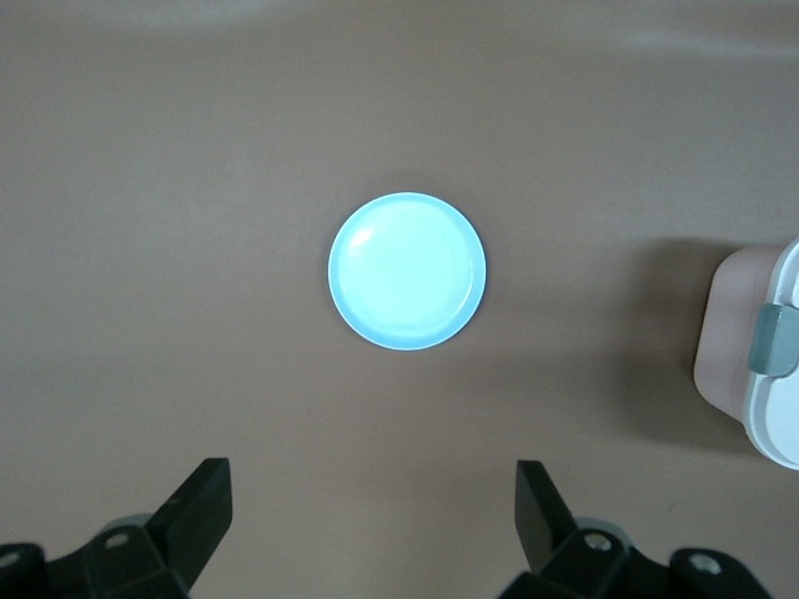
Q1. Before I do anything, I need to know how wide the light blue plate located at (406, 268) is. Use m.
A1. approx. 0.186 metres

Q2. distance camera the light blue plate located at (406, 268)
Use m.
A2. approx. 0.586 metres

